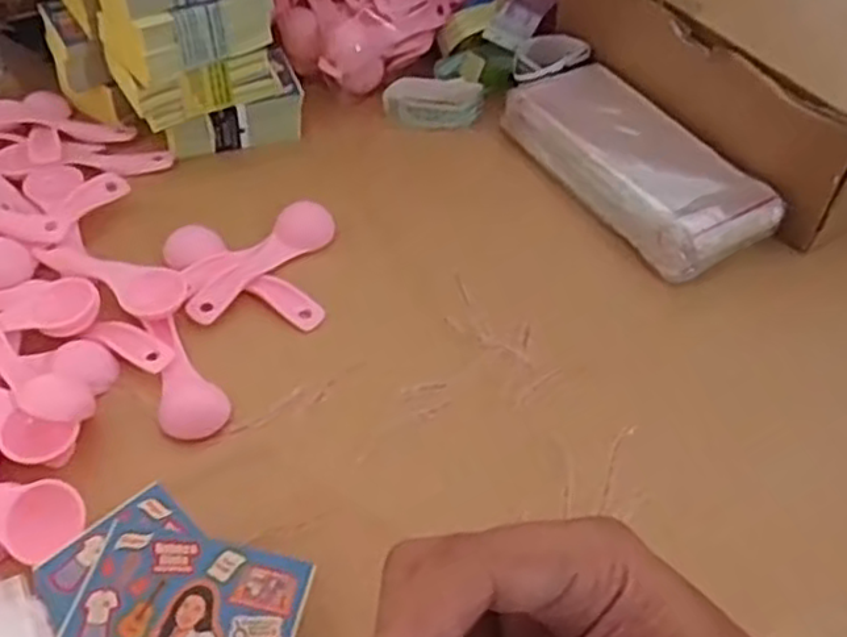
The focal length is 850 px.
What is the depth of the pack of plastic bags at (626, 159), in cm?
56.3
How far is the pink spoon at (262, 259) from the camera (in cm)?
50.2
